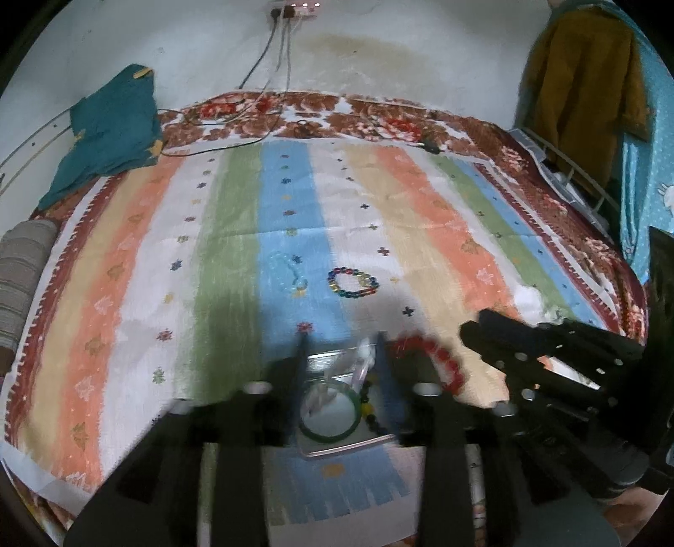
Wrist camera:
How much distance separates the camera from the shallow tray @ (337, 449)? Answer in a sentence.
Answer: The shallow tray @ (337, 449) lies at roughly 173 mm from the camera.
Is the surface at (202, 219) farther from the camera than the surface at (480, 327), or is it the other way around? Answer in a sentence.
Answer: Of the surface at (202, 219) and the surface at (480, 327), the one sitting further away is the surface at (202, 219).
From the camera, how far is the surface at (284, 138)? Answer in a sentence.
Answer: The surface at (284, 138) has a depth from the camera of 677 mm.
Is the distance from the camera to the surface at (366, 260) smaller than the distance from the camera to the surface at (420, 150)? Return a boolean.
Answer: True
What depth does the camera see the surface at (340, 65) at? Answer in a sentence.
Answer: The distance from the camera to the surface at (340, 65) is 752 mm.
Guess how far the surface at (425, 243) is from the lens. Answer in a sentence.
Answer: Measured from the camera, the surface at (425, 243) is 451 mm away.
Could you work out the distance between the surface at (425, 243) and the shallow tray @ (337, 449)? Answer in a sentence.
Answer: The vector from the surface at (425, 243) to the shallow tray @ (337, 449) has a length of 376 mm.
